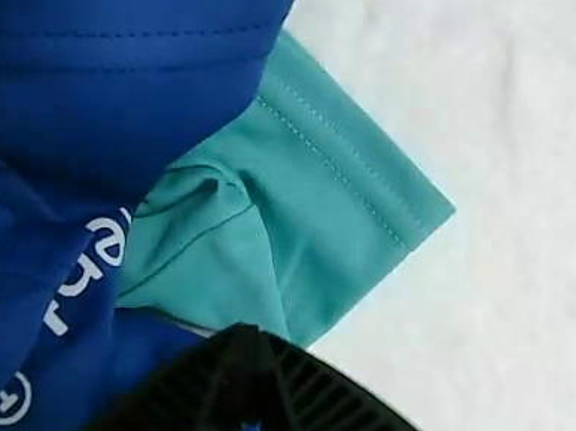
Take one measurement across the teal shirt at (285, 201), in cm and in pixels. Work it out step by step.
Actual size ≈ 7.5 cm
Endpoints: (168, 314), (371, 120)
Size in pixels = √((371 - 168)² + (314 - 120)²) = 281 px
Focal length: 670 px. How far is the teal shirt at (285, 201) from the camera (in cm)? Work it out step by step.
Distance = focal length × actual size / size in pixels = 670 × 7.5 / 281 = 17.9 cm
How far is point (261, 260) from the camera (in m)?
0.178
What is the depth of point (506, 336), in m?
0.182
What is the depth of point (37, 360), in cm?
14.7
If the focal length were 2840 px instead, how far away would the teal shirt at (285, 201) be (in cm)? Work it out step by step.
Distance = focal length × actual size / size in pixels = 2840 × 7.5 / 281 = 75.8 cm
